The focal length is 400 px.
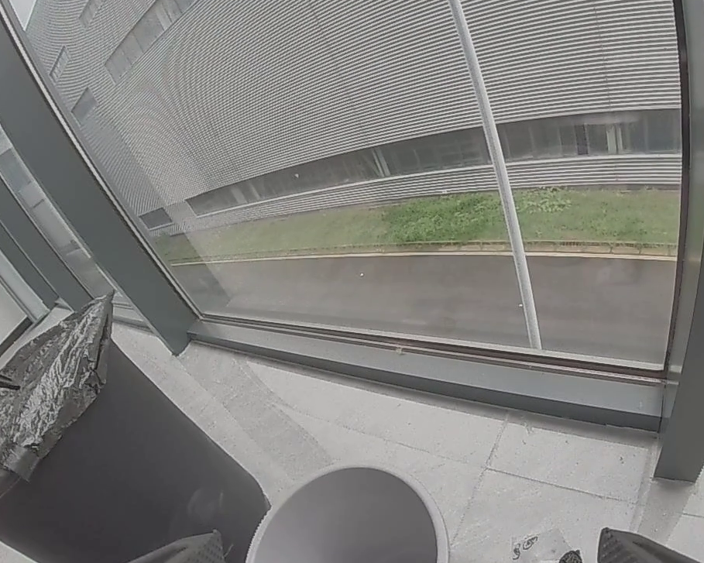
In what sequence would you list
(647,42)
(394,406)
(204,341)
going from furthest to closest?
(204,341) → (394,406) → (647,42)

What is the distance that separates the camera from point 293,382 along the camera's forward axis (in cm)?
96.7

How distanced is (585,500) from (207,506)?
556 millimetres

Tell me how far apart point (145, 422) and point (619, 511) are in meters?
0.668

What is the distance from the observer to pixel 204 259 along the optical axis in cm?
110.7

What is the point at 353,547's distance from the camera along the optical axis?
0.490m

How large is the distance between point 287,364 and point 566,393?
27.31 inches

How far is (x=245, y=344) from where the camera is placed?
113.6 centimetres

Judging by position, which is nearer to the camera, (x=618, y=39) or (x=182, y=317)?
(x=618, y=39)

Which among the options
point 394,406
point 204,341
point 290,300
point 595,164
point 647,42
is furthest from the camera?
point 204,341

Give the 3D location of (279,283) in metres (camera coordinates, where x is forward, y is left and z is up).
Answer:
(0.988, 0.176, -0.004)

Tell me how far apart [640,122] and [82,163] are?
1.371 m

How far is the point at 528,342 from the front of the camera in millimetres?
666

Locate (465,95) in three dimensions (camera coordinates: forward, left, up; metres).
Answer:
(0.473, -0.136, 0.236)

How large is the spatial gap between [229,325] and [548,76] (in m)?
1.113

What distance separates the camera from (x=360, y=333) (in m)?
0.920

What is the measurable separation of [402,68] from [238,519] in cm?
69.8

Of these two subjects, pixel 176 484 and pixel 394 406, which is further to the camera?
pixel 394 406

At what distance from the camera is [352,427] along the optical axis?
772mm

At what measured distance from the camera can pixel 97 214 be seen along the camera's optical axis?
1.162 metres

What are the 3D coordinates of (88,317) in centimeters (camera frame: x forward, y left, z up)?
(53.1, 38.2, -4.2)

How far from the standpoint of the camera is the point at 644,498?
1.370 ft

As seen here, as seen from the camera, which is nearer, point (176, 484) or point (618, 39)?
point (618, 39)
